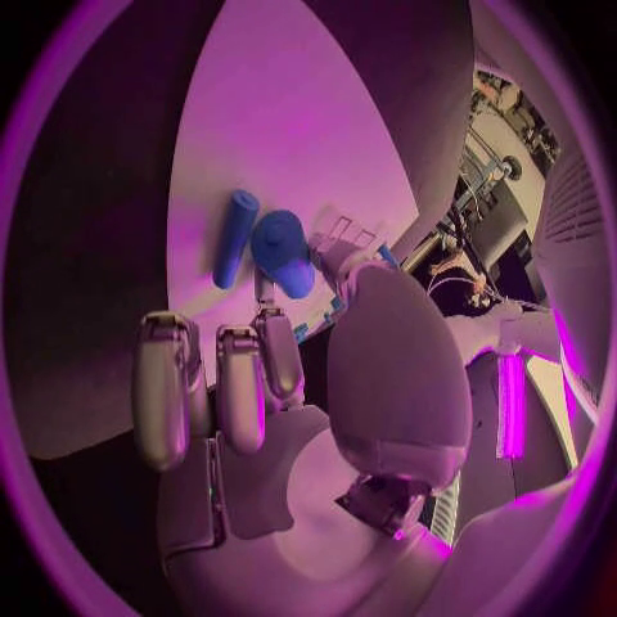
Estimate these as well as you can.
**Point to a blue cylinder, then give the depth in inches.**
x=235, y=237, 3.1 in

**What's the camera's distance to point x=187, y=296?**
Approximately 4.1 in

